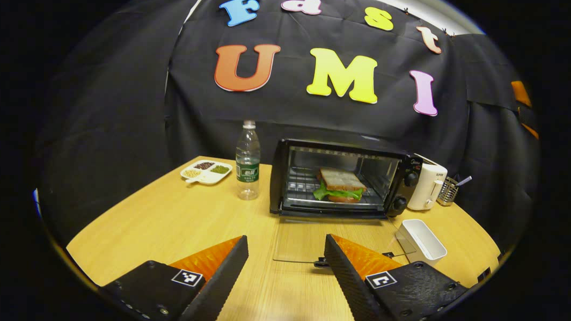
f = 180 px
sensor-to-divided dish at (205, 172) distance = 49.1 cm
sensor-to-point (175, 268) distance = 6.8 cm
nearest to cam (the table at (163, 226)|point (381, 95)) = the table at (163, 226)
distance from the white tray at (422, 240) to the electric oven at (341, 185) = 23.6 cm
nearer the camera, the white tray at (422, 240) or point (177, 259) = point (177, 259)
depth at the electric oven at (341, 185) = 34.7 cm
